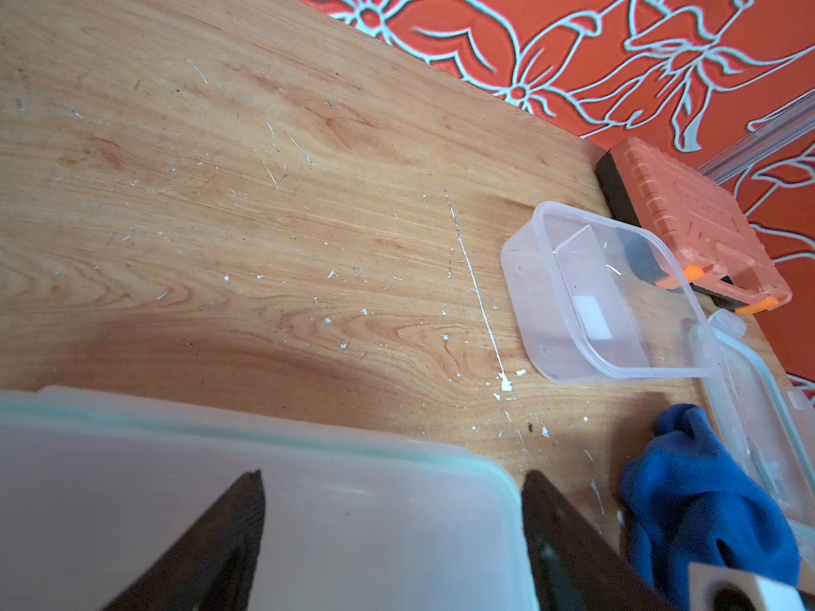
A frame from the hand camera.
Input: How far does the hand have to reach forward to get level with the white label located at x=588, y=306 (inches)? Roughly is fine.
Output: ~9 in
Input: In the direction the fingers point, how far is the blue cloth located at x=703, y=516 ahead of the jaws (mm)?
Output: ~73 mm
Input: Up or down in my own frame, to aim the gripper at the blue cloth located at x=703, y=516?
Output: down
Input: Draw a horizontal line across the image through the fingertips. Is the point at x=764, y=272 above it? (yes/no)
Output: yes
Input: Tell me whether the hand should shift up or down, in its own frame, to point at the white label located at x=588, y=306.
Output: down
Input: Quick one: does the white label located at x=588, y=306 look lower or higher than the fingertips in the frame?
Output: higher
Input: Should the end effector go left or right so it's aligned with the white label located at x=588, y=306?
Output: right
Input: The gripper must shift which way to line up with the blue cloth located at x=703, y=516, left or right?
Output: right
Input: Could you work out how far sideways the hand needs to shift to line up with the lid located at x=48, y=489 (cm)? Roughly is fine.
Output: 13 cm left
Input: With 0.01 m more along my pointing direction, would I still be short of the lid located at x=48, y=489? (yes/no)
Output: yes
